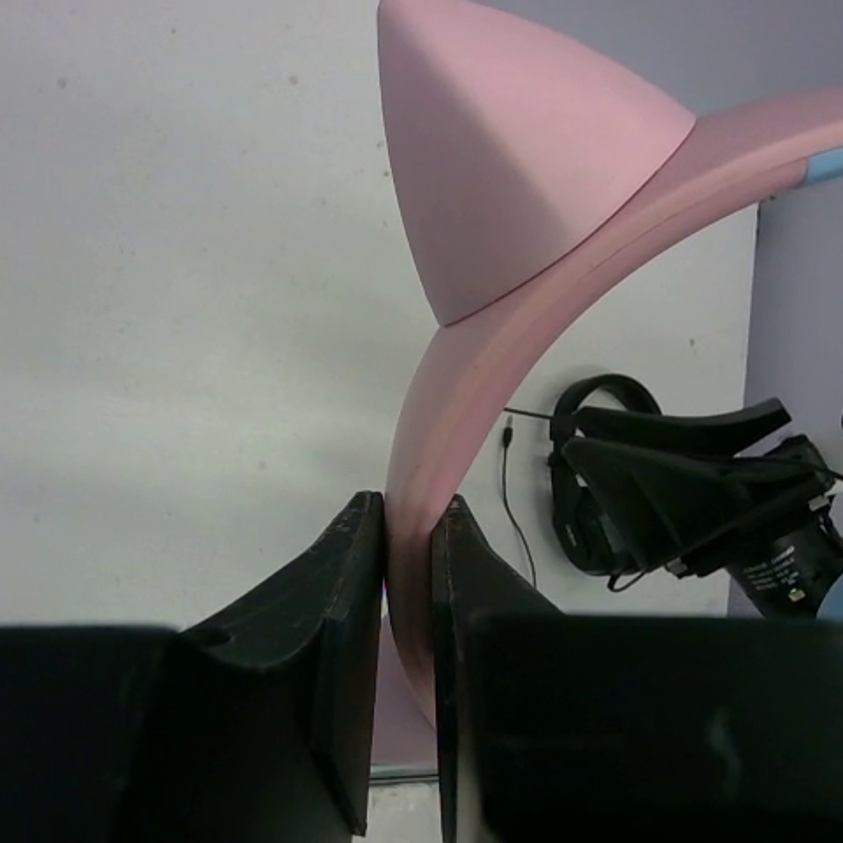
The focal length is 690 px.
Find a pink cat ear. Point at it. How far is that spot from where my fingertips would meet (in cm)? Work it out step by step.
Where the fingertips would meet: pixel (408, 506), depth ≈ 14.9 cm
Pink cat ear: pixel (525, 136), depth ≈ 10.4 cm
Ahead = object depth − fingertip depth = 10.4 − 14.9 = -4.5 cm
Right of the fingertips ≈ 2.0 cm
Down from the fingertips ≈ -6.1 cm
Distance = √(ahead² + right² + down²) = √((-4.5)² + 2.0² + (-6.1)²) = 7.8 cm
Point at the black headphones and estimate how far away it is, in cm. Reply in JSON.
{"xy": [589, 536], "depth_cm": 64.5}
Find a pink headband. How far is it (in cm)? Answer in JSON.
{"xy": [548, 171], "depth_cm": 10.3}
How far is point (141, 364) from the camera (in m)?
0.501
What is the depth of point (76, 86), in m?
0.489
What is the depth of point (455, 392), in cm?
11.3
